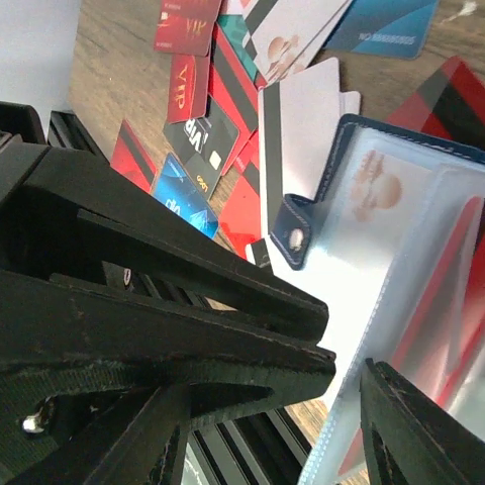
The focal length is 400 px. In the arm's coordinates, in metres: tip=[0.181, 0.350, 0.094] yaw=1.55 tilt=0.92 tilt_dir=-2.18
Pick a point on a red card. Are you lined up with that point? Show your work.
Red card: at (182, 34)
Going straight down, the gripper lands at: (275, 384)
Error right in the picture ≈ -0.174 m
Error up in the picture ≈ 0.185 m
Picture right, in the arm's axes = (cos(yaw), sin(yaw)) = (cos(1.55), sin(1.55)) = (0.021, 1.000)
Picture up, in the arm's axes = (-sin(yaw), cos(yaw)) = (-1.000, 0.021)
Move = error right × picture right + error up × picture up = -0.174 × (0.021, 1.000) + 0.185 × (-1.000, 0.021) = (-0.189, -0.170) m
Target = tip + move = (0.181, 0.350) + (-0.189, -0.170) = (-0.008, 0.180) m
Distance to move = √((-0.189)² + (-0.170)²) = 0.254 m
Lined up (within 0.02 m)? 0.254 ≥ 0.02, so no
